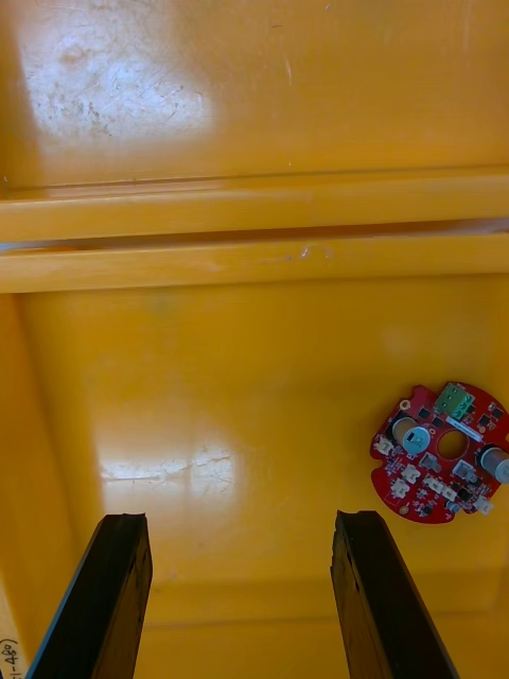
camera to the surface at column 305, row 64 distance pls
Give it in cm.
19.1 centimeters
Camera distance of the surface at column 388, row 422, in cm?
24.3 centimeters
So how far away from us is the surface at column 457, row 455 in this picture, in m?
0.255 meters
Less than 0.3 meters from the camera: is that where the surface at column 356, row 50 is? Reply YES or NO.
YES
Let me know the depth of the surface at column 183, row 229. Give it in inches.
6.4 inches
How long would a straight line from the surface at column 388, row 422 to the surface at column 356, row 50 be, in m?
0.193 meters
